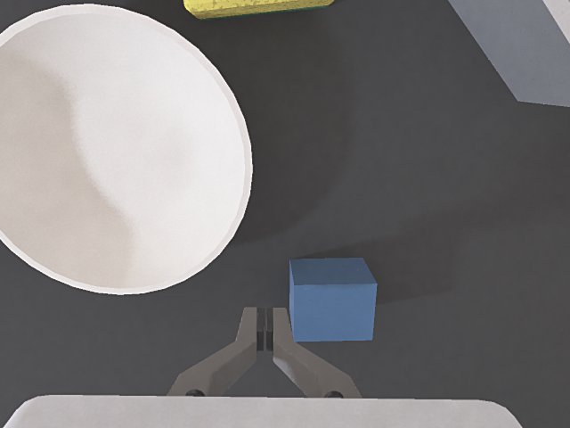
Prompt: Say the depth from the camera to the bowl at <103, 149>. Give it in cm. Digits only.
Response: 17.8

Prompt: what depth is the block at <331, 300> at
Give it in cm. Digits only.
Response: 18.4

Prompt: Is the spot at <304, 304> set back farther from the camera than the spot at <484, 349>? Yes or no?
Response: no

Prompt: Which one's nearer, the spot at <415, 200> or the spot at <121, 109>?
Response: spot at <121, 109>

